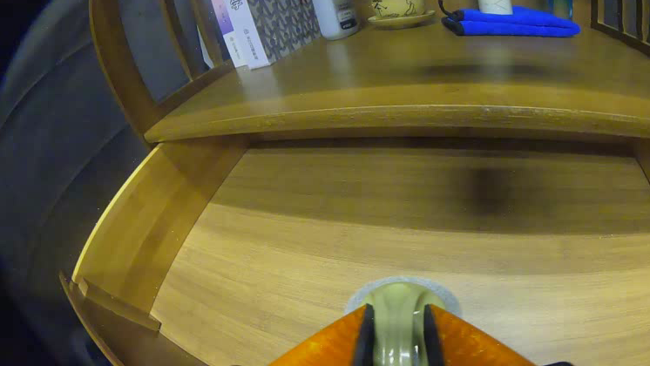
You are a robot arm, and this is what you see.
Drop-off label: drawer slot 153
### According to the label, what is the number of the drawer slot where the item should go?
The item should go in drawer slot 153.

### Is the separation between the countertop at (442,82) and the camera under 34 centimetres? Return a boolean.
true

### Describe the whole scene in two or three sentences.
A piece of wooden furniture has its drawer pulled open, and a gripper with orange fingers reaches in holding a pale green object above a round grey shape. On the top surface are a patterned box-like item, a white bottle, a yellow cup on a saucer and a folded blue cloth. A dark grey surface fills the left side.

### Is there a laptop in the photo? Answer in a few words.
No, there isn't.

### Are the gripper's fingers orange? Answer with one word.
Yes

